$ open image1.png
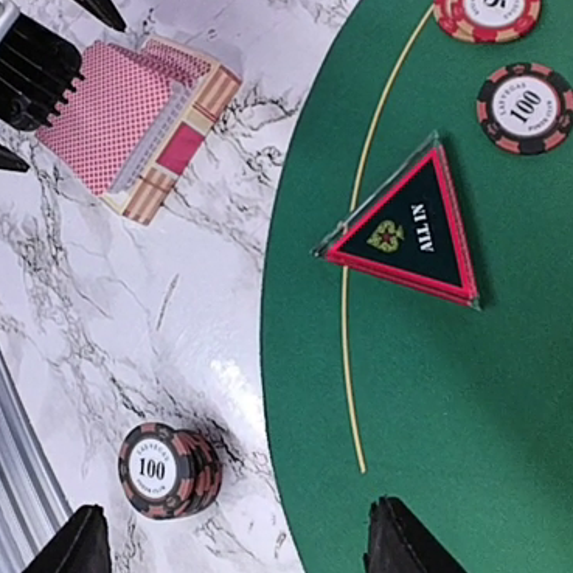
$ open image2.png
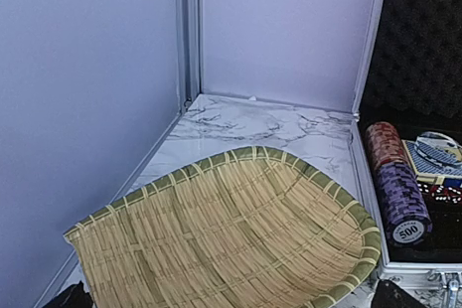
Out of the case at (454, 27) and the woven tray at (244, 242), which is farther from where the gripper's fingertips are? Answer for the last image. the case
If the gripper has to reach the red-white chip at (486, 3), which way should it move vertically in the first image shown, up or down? up
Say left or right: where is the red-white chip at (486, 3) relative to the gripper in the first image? right
